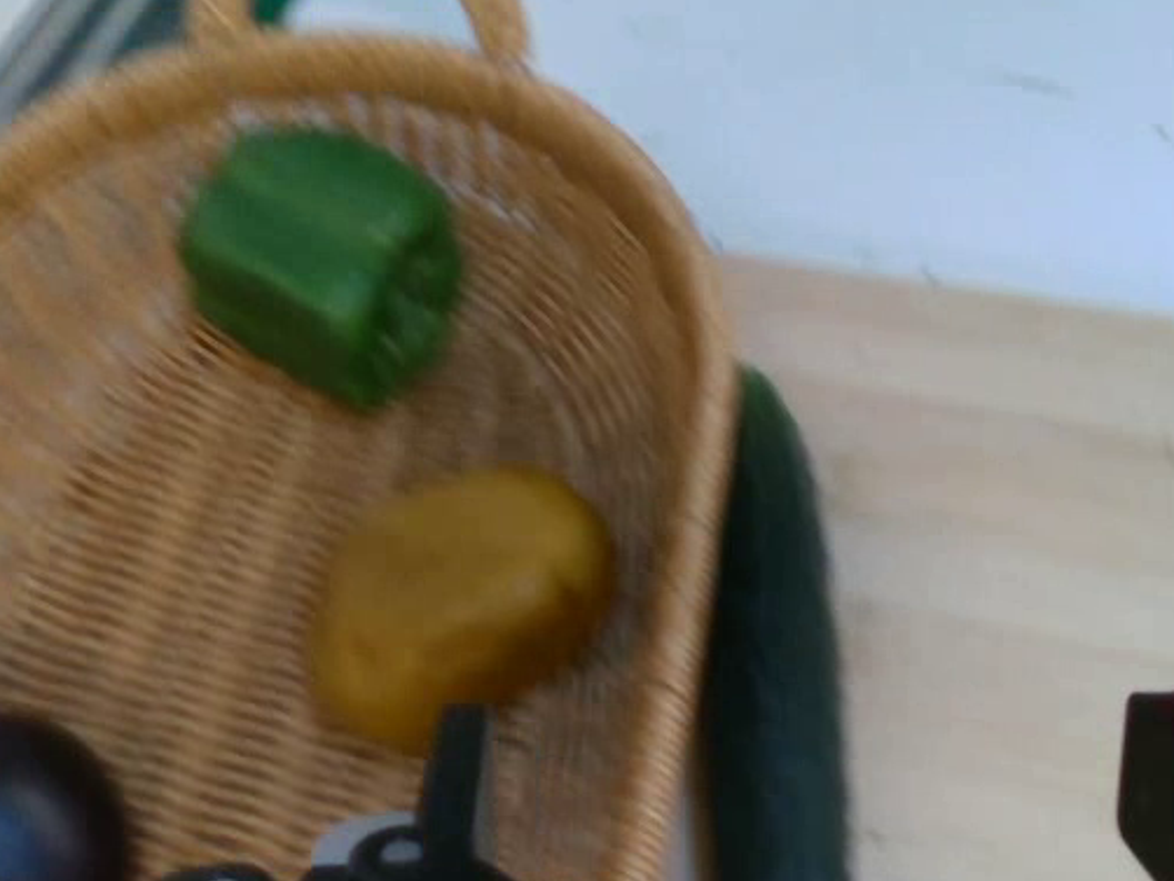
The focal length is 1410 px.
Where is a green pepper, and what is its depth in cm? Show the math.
Location: (319, 241)
Edge pixels: (203, 184), (449, 329)
Size in the image = sqrt((449 - 203)^2 + (329 - 184)^2) = 286 px
True size: about 8.7 cm
Depth = focal length * true size / size in the image = 1410 * 8.7 / 286 = 42.9 cm
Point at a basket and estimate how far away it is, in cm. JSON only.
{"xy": [71, 510], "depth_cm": 45.4}
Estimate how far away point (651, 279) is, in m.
0.412
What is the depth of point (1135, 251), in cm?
47.0
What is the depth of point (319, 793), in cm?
40.0
